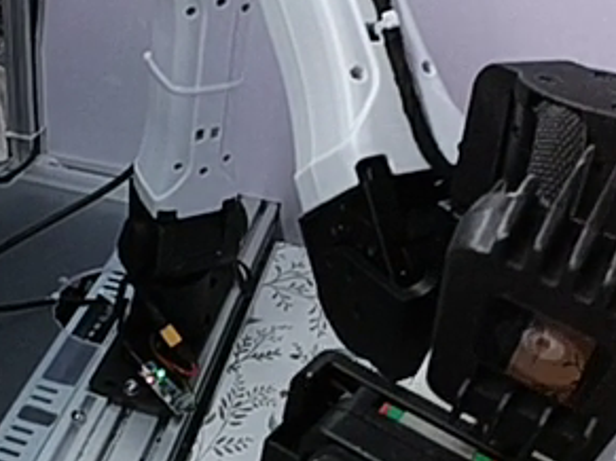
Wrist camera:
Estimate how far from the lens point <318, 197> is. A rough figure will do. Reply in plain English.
Point <318, 197> has a depth from the camera of 0.28 metres.
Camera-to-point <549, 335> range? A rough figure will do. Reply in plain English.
The distance from the camera to point <549, 335> comes out to 0.10 metres.
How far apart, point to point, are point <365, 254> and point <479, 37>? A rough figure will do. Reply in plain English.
The 3D distance between point <365, 254> and point <479, 37> comes to 0.45 metres.
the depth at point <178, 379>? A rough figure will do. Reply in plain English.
The image puts point <178, 379> at a depth of 0.54 metres.
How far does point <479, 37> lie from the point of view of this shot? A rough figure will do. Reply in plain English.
Point <479, 37> appears at a camera distance of 0.65 metres.
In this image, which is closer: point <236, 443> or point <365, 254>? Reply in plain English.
Of point <236, 443> and point <365, 254>, the camera is closer to point <365, 254>.
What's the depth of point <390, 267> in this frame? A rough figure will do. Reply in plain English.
Seen from the camera, point <390, 267> lies at a depth of 0.26 metres.
